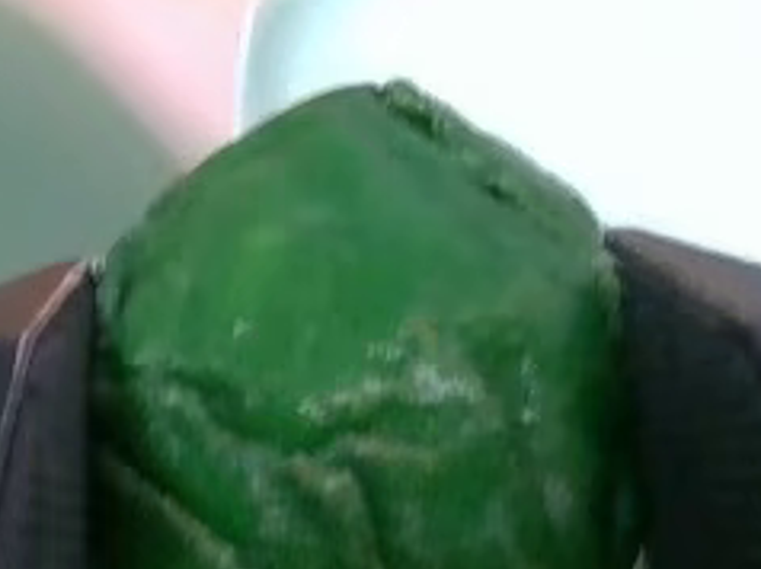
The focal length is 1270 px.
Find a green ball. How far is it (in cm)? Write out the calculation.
Position in the image: (366, 497)
Endpoints: (94, 458), (628, 458)
Apparent span = 628 − 94 = 534 px
True span ≈ 3.5 cm
Distance from the camera = focal length × true span / apparent span = 1270 × 3.5 / 534 = 8.3 cm
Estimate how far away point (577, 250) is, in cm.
8.9
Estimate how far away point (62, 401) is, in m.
0.077
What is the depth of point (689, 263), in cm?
8.4
